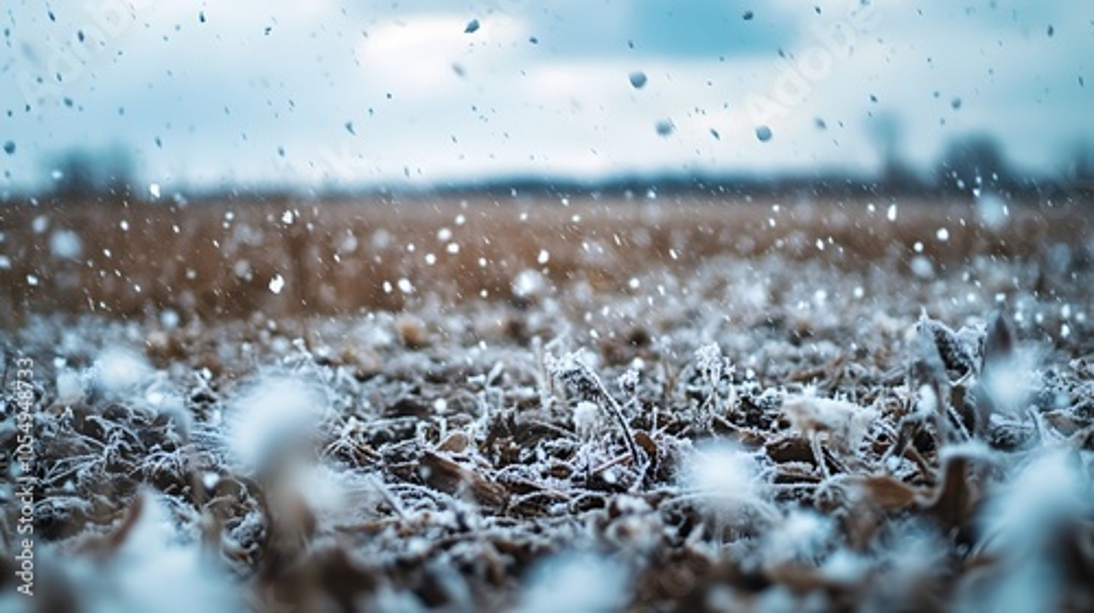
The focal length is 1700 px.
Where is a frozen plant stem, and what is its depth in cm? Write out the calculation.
Pixel: (591, 392)
Endpoints: (552, 357), (642, 458)
Apparent size = √((642 − 552)² + (458 − 357)²) = 135 px
True size ≈ 6.0 cm
Depth = focal length × true size / apparent size = 1700 × 6.0 / 135 = 75.6 cm
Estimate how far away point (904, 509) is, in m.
0.648
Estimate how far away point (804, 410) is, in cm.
65.5
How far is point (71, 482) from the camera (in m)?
0.793
